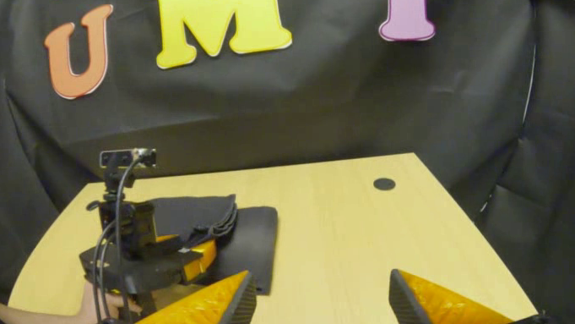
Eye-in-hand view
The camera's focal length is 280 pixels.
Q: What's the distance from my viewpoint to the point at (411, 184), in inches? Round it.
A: 25 in
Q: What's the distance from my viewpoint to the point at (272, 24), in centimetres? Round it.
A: 59 cm
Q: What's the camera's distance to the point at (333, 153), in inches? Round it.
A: 31 in
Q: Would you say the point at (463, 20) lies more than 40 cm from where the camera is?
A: yes
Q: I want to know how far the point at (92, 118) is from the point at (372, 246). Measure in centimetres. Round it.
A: 90 cm
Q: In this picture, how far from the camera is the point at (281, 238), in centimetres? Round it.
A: 52 cm
